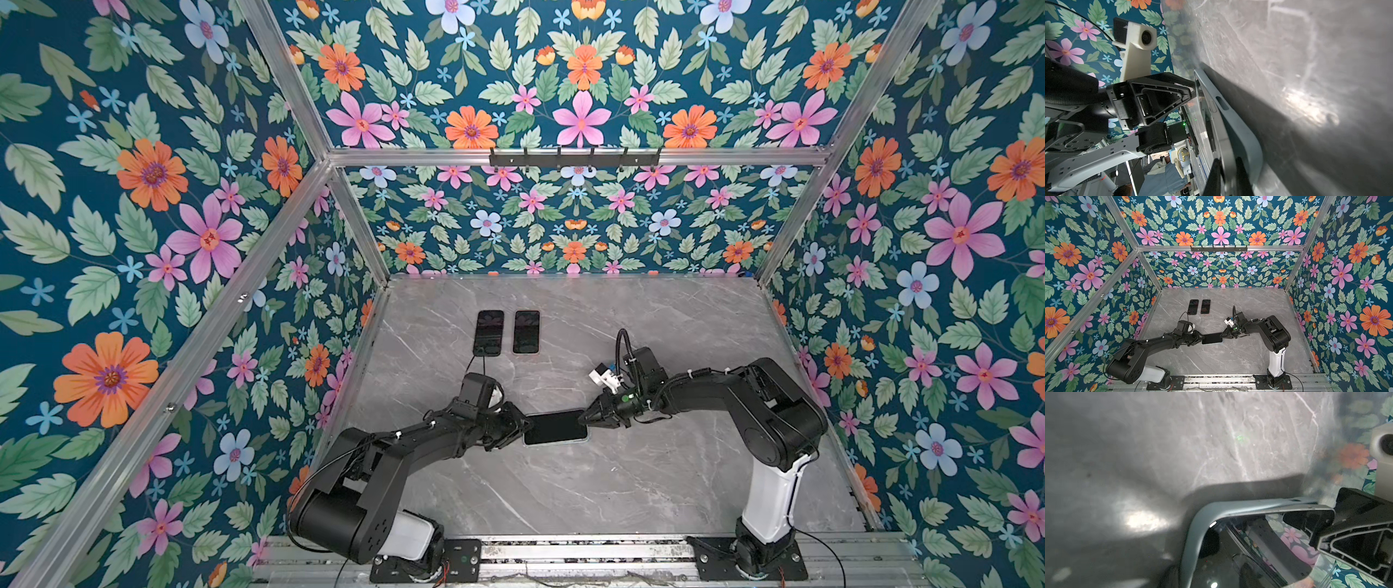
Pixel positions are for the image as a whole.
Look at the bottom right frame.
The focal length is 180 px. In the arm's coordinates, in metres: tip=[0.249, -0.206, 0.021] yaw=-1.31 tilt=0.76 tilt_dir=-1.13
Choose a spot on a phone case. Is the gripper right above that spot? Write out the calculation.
Phone case: at (1194, 528)
Going straight down, the gripper lands at: (1203, 570)
Gap right in the picture ~ -0.001 m
Gap up in the picture ~ 0.022 m
Picture right, in the arm's axes = (cos(yaw), sin(yaw)) = (cos(-1.31), sin(-1.31)) = (0.258, -0.966)
Picture up, in the arm's axes = (-sin(yaw), cos(yaw)) = (0.966, 0.258)
Move = gap right * picture right + gap up * picture up = -0.001 * (0.258, -0.966) + 0.022 * (0.966, 0.258) = (0.021, 0.007) m
Goal = tip + move = (0.249, -0.206) + (0.021, 0.007) = (0.270, -0.199) m
Length of the move = sqrt(0.021**2 + 0.007**2) = 0.022 m
Lined up (within 0.02 m)? 0.022 >= 0.02, so no
